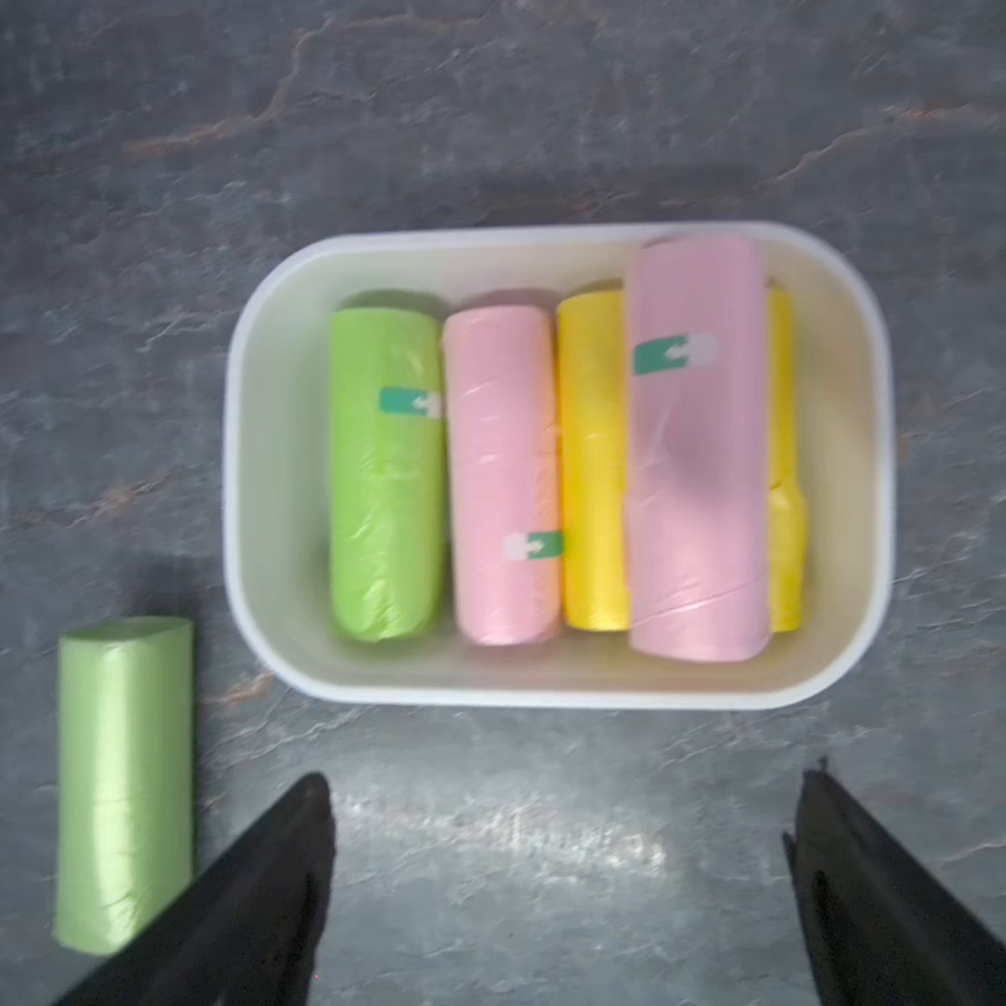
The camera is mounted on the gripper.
Which object has less sideways clearance from the picture's right border, the green roll at [386, 489] or the yellow roll at [589, 470]?
A. the yellow roll B. the green roll
Answer:
A.
To look directly at the top pink roll at [698, 453], should a person sharing the camera's viewpoint turn right or left?
A. right B. left
Answer:
A.
If the yellow roll at [589, 470] is tapped gently on its left side as the camera sees it, so it shifts a bit, are the green roll at [386, 489] and the yellow roll at [589, 470] further apart or closer together afterwards?
A. further apart B. closer together
Answer:
A.
